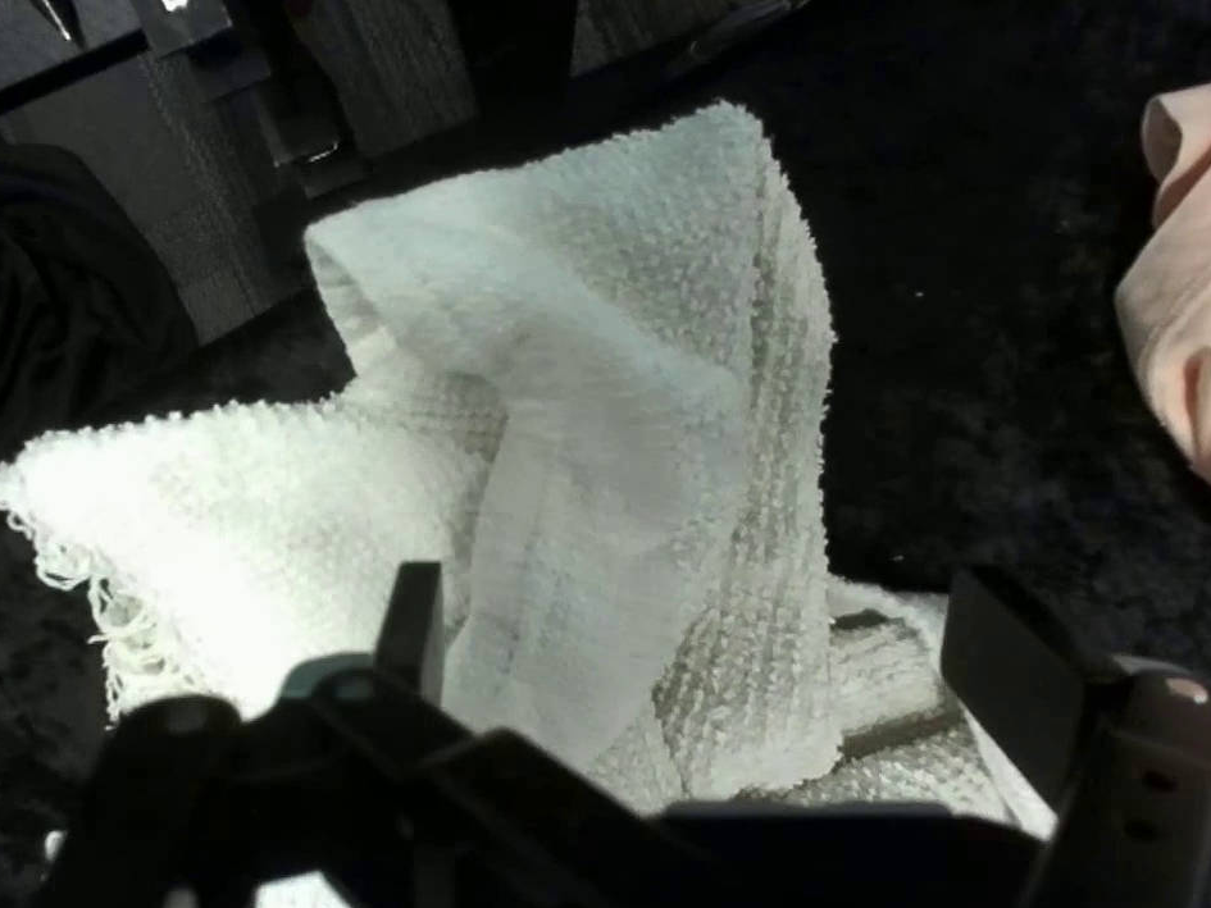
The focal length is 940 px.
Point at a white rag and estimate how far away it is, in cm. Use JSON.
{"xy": [559, 446], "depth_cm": 19.8}
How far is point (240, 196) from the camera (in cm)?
113.1
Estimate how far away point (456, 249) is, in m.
0.191
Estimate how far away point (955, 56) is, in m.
0.234
